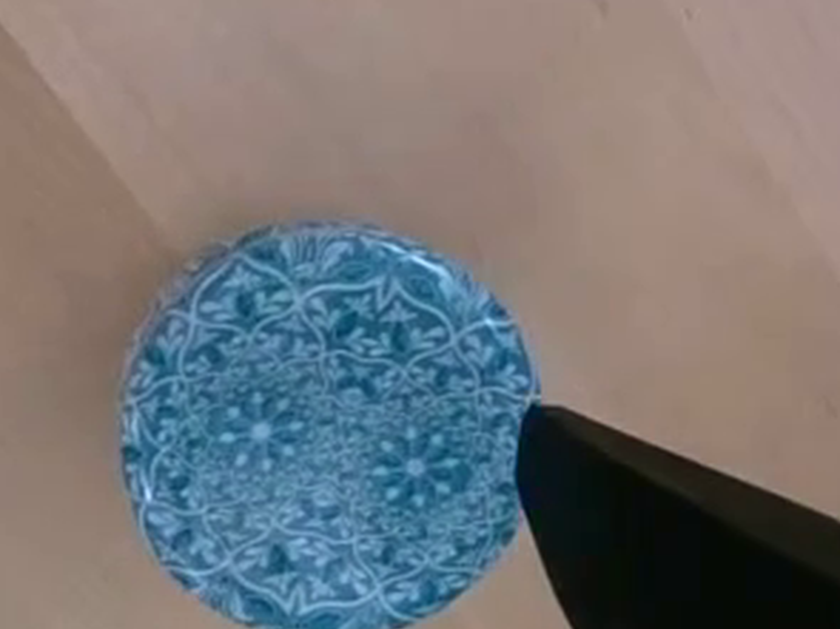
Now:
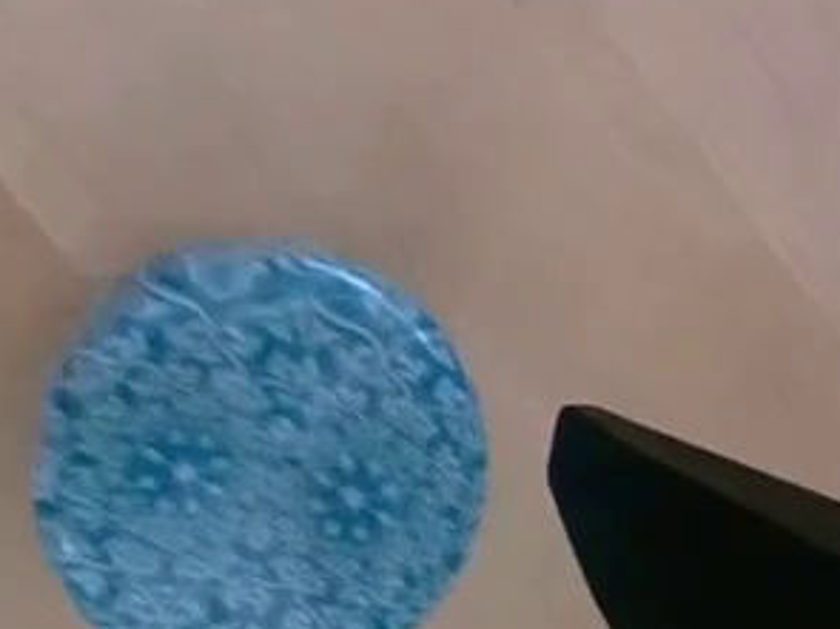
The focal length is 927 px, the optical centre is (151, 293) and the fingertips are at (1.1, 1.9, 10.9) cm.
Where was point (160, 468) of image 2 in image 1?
[240, 425]
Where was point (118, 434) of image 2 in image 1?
[203, 391]
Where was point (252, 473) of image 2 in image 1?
[323, 437]
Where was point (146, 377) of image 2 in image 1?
[234, 340]
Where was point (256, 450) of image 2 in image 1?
[329, 416]
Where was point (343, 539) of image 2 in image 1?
[402, 504]
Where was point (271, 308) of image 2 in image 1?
[354, 286]
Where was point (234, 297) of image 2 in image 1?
[321, 273]
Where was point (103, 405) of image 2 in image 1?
[192, 363]
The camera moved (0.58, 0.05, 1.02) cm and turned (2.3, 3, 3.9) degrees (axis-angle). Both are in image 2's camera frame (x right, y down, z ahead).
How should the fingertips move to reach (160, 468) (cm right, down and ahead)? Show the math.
In image 1: (240, 425)
Lens distortion: small
Without the rotation = (240, 425) rotated by (-2.3, -3, -3.9) degrees = (202, 458)
Disparity in x = 202 - 160 = 42 px
Pixels from centre = 202 - 151 = 51 px
Depth = (focal length * move right - pixels from centre * move ahead) / disparity = (927 * 0.58 - 51 * 1.02) / 42 = (537.66 - 52.02) / 42 = 485.64 / 42 = 11.6 cm
Right of the camera = (x - centre x) * depth / focal length = (160 - 151) * 11.6 / 927 = 0.1 cm
Down from the camera = (y - centre y) * depth / focal length = (468 - 293) * 11.6 / 927 = 2.2 cm
From the fingertips = (right, down, depth) - fingertips = (0.1, 2.2, 11.6) - (1.1, 1.9, 10.9) = (-1.0, 0.3, 0.7) cm
Is that point where the fingertips would close? maybe
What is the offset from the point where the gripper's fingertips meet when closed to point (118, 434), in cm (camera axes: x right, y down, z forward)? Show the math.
In image 1: (203, 391)
Lens distortion: small
Without the rotation = (203, 391) rotated by (-2.3, -3, -3.9) degrees = (162, 426)
Disparity in x = 162 - 118 = 44 px
Pixels from centre = 162 - 151 = 11 px
Depth = (focal length * move right - pixels from centre * move ahead) / disparity = (927 * 0.58 - 11 * 1.02) / 44 = (537.66 - 11.22) / 44 = 526.44 / 44 = 12.0 cm
Right of the camera = (x - centre x) * depth / focal length = (118 - 151) * 12.0 / 927 = -0.4 cm
Down from the camera = (y - centre y) * depth / focal length = (434 - 293) * 12.0 / 927 = 1.8 cm
From the fingertips = (right, down, depth) - fingertips = (-0.4, 1.8, 12.0) - (1.1, 1.9, 10.9) = (-1.5, -0.1, 1.1) cm
Is that point where the fingertips would close? maybe
